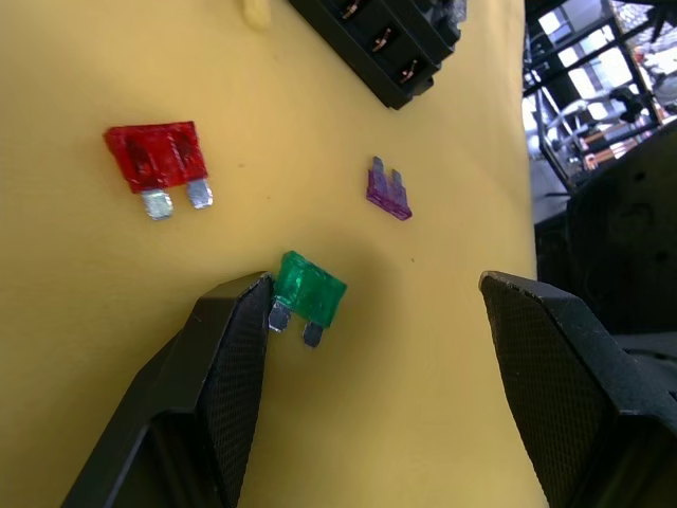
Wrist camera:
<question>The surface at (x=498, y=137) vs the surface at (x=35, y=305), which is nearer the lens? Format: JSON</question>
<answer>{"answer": "surface at (x=35, y=305)"}</answer>
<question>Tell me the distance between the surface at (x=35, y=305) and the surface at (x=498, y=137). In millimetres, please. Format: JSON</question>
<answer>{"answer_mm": 231}</answer>
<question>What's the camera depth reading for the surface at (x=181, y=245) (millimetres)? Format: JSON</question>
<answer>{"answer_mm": 88}</answer>
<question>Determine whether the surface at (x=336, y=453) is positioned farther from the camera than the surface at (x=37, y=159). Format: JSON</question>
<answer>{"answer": true}</answer>
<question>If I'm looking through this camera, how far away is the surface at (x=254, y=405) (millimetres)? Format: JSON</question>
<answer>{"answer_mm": 75}</answer>
